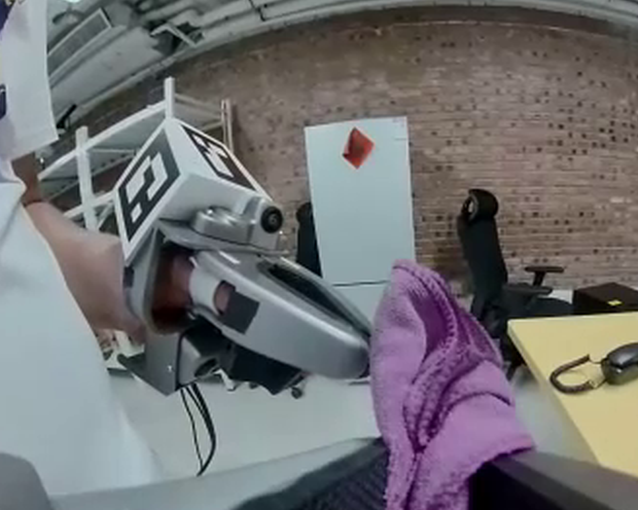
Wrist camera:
The image puts point (580, 164) at a depth of 1.5 m.
Point (341, 407) lies at roughly 1.6 m from the camera.
From the lens, point (224, 127) is about 2.3 m away.
Seen from the camera, point (263, 86) lies at a depth of 2.3 m.
Along the camera's viewing axis, point (578, 115) is 1.5 m out.
The camera sees point (450, 143) at a depth of 1.9 m.
